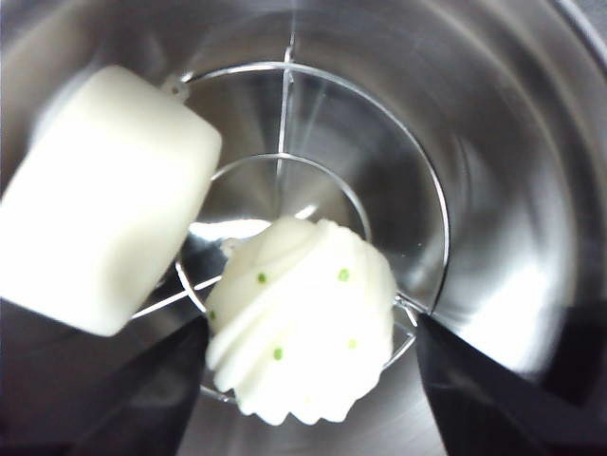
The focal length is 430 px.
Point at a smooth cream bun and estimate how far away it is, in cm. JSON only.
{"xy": [105, 199], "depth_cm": 8.9}
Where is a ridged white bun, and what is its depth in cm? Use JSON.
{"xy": [294, 285], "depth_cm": 10.0}
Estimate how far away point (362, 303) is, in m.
0.104
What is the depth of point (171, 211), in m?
0.096
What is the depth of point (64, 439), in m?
0.068
